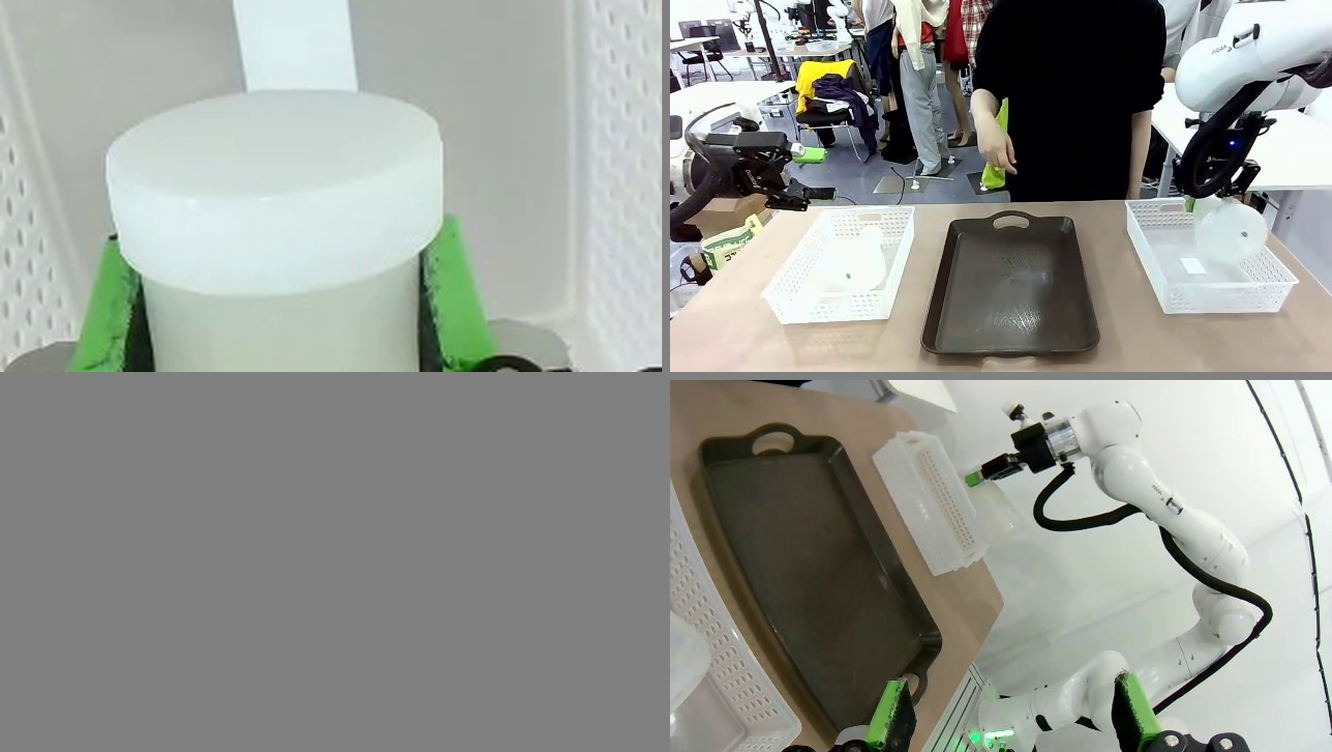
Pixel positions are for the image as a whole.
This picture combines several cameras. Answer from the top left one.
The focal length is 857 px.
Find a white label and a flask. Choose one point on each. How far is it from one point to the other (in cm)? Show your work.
White label: at (295, 26), depth: about 26.8 cm
Flask: at (272, 184), depth: about 12.1 cm
Offset across the image: about 3.3 cm
Depth offset = 26.8 - 12.1 = 14.7 cm
Straight-line distance = sqrt(offset across the image^2 + depth offset^2) = sqrt(3.3^2 + 14.7^2) = 15.1 cm
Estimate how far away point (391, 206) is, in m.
0.124
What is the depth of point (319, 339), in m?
0.122
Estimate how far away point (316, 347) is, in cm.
12.3
